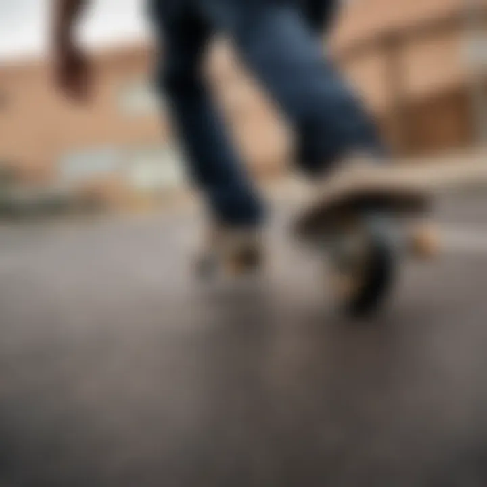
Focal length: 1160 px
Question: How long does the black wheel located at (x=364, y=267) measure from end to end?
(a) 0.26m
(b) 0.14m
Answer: (b) 0.14m

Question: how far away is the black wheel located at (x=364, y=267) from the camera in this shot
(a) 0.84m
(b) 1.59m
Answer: (b) 1.59m

